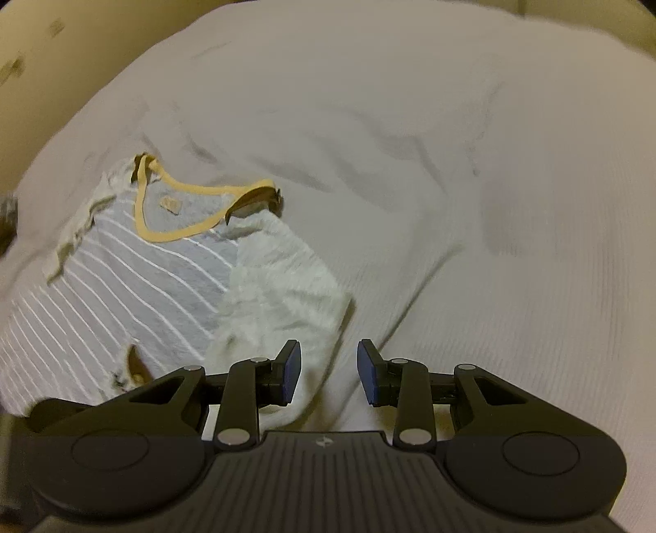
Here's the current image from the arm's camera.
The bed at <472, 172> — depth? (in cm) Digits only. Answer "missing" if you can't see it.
23.3
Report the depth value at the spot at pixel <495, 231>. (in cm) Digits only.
20.2
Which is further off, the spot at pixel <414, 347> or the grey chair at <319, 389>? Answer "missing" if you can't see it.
missing
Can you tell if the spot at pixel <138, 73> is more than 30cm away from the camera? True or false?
True
